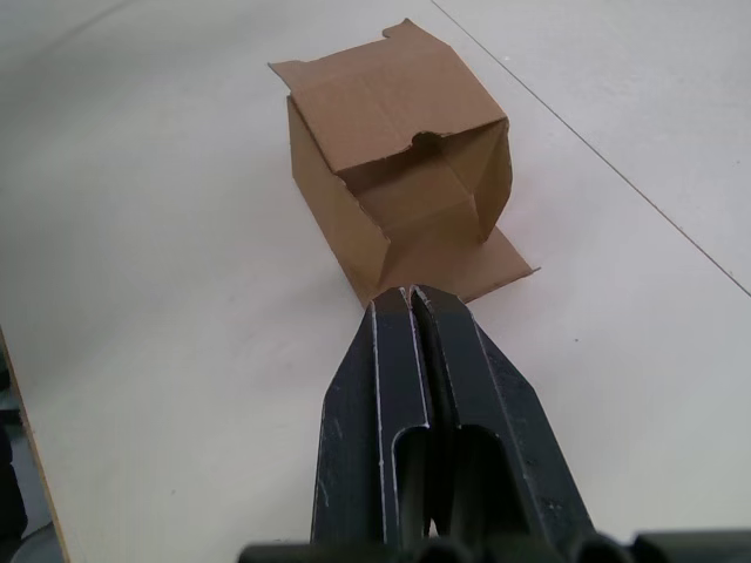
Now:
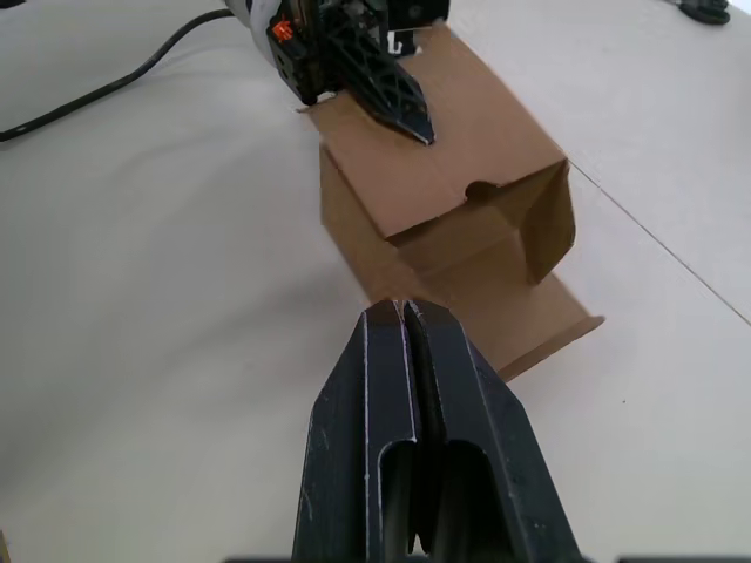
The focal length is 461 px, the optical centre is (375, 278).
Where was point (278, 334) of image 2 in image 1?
[250, 275]
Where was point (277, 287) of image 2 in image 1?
[253, 235]
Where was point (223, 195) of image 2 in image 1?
[214, 153]
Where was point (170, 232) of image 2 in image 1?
[165, 185]
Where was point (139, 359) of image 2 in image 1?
[129, 291]
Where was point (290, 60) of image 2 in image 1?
moved
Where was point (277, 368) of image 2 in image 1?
[245, 304]
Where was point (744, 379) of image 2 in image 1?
[690, 336]
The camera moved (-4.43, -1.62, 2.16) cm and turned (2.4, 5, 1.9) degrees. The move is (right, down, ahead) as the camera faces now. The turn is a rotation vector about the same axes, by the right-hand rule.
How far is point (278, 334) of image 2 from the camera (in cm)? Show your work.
Same point in image 1: (250, 275)
Lens distortion: small
Corrected for the turn = (250, 275) rotated by (-2.4, -5, -1.9) degrees = (206, 299)
Shift in x = 206 − 278 = -72 px
Pixels from centre = 206 − 375 = -169 px
Depth = (focal length × move right − pixels from centre × move ahead) / shift = (461 × (-4.43) − (-169) × 2.16) / (-72) = (-2042.23 − (-365.04)) / (-72) = -1677.19 / (-72) = 23.3 cm
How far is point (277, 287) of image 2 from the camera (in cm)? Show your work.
Same point in image 1: (253, 235)
Lens distortion: small
Corrected for the turn = (253, 235) rotated by (-2.4, -5, -1.9) degrees = (208, 258)
Shift in x = 208 − 277 = -69 px
Pixels from centre = 208 − 375 = -167 px
Depth = (focal length × move right − pixels from centre × move ahead) / shift = (461 × (-4.43) − (-167) × 2.16) / (-69) = (-2042.23 − (-360.72)) / (-69) = -1681.51 / (-69) = 24.4 cm
